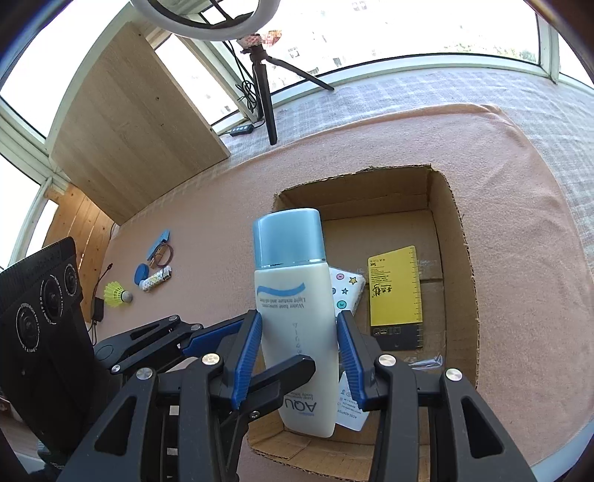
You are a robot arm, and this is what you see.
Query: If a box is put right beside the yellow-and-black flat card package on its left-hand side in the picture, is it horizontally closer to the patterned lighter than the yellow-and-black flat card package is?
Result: yes
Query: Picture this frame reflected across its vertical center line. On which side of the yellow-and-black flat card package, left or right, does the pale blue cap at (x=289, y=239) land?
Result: right
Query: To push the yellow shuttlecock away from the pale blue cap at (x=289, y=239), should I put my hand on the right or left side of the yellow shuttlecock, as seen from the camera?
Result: right
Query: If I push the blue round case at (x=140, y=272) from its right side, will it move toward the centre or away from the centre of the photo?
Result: away from the centre
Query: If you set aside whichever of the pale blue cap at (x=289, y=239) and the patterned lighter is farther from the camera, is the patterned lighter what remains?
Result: no
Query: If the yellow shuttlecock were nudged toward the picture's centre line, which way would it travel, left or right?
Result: right
